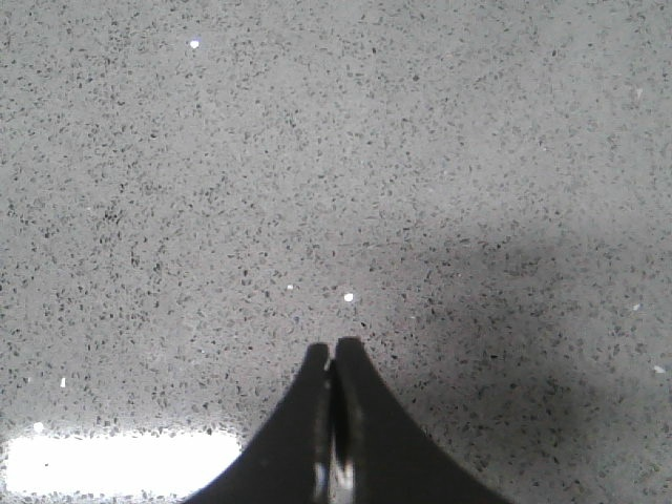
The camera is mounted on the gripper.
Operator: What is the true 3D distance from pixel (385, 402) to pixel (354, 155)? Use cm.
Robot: 18.9 cm
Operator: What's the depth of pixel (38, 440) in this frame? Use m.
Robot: 0.232 m
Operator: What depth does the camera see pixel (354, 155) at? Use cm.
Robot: 26.2 cm
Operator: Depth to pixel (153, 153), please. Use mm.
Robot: 264 mm
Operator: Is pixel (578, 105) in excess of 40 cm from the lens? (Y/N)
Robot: N
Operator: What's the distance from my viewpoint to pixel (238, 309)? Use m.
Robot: 0.244 m
